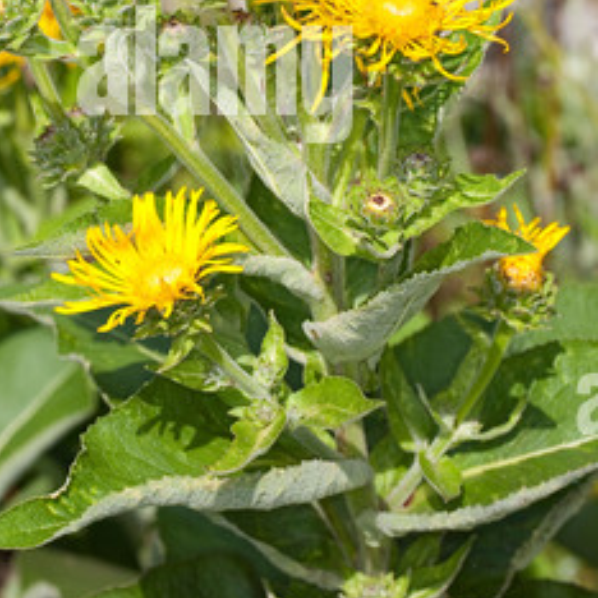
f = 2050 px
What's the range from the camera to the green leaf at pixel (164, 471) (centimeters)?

Around 68.2 centimeters

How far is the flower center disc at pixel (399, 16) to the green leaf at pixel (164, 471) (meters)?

Around 0.171 meters

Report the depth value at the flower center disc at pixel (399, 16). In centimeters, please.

Around 65.2 centimeters

